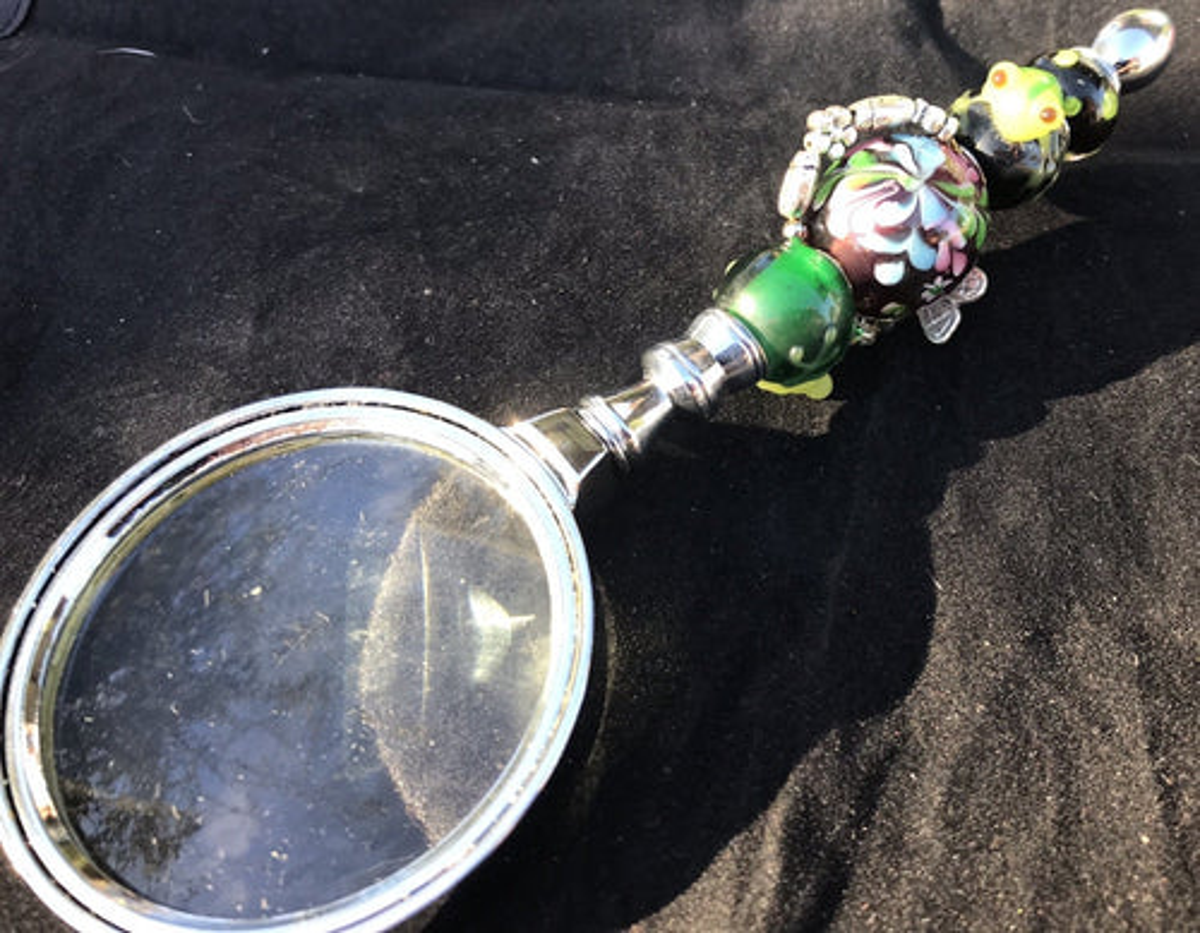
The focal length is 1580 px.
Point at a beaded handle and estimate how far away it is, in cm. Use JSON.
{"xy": [867, 241], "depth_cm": 18.6}
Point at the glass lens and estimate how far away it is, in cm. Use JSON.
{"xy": [301, 677], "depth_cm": 17.2}
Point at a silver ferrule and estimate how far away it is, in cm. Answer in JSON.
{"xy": [644, 404], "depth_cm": 18.5}
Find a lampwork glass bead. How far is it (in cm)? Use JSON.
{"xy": [901, 221], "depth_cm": 18.5}
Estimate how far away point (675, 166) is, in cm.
21.9
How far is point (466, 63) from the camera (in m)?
0.24
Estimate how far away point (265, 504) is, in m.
0.18
